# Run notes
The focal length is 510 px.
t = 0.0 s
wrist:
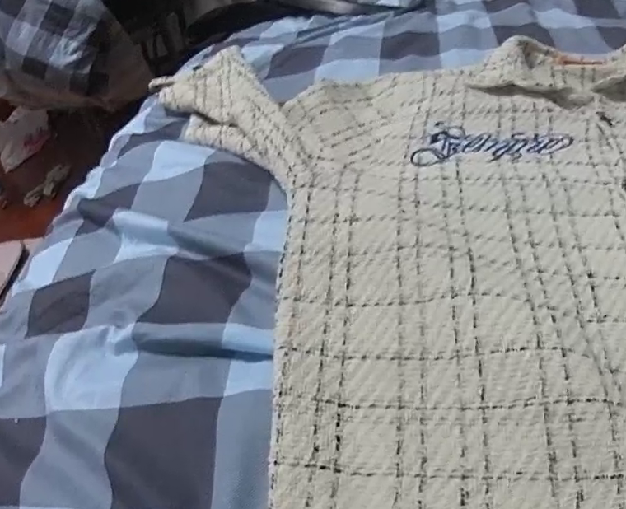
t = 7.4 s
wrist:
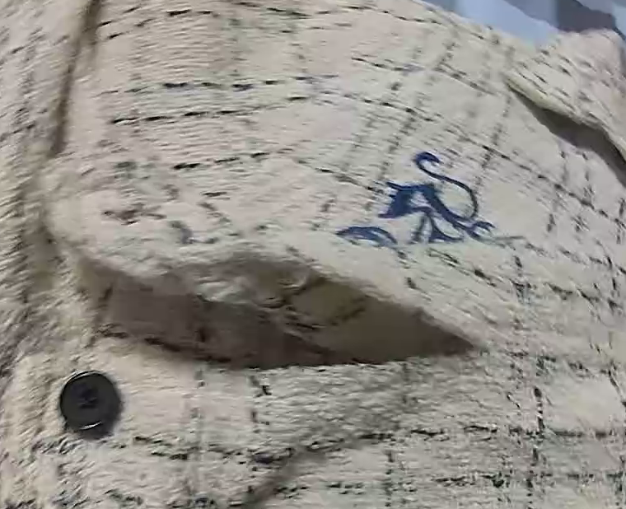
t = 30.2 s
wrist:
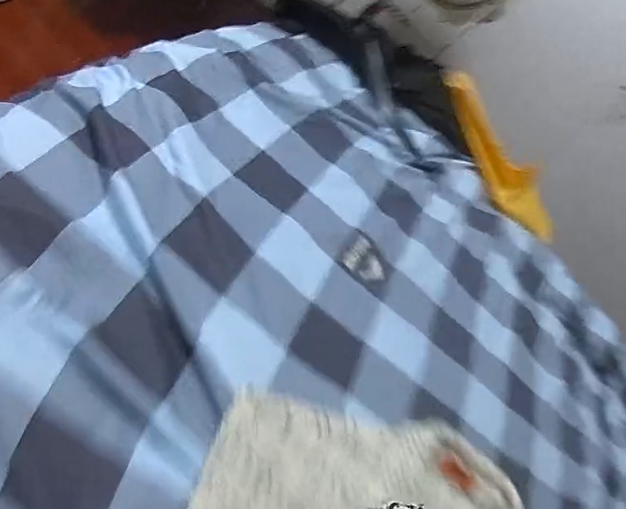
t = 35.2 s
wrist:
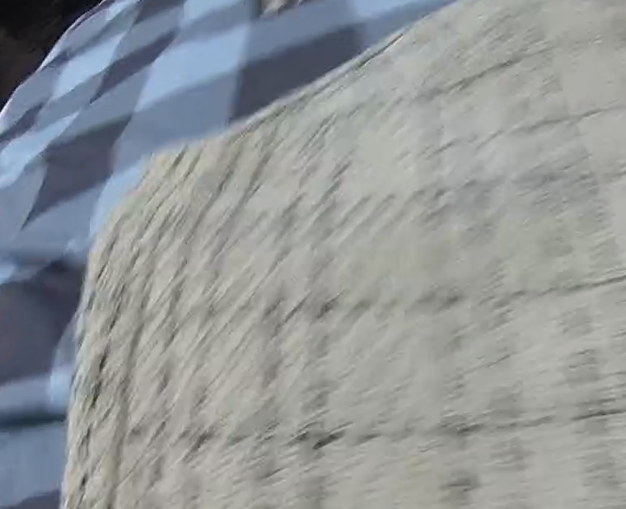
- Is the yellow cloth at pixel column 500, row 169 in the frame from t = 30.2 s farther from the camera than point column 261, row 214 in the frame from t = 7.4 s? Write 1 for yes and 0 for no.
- 1
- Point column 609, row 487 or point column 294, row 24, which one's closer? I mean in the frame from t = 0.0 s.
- point column 609, row 487
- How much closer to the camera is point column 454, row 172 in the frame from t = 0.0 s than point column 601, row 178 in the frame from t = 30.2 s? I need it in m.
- 1.503 metres
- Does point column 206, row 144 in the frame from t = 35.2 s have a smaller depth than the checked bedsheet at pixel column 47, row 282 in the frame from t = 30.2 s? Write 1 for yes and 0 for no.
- 1
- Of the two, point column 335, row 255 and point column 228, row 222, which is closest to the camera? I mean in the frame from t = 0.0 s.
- point column 335, row 255
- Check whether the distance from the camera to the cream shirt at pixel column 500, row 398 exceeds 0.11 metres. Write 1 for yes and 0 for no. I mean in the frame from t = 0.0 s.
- 1
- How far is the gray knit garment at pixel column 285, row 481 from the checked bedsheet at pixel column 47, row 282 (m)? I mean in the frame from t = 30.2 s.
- 0.237 metres
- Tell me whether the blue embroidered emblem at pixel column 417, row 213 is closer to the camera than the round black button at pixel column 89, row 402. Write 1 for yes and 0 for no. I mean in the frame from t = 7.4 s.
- 0
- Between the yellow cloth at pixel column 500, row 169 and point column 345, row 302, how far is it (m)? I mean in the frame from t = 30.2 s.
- 0.540 metres
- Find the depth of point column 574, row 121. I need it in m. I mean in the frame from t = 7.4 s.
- 0.214 metres
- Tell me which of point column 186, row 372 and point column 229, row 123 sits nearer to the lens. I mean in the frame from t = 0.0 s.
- point column 186, row 372
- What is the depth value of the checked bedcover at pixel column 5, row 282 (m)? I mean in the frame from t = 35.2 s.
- 0.250 metres
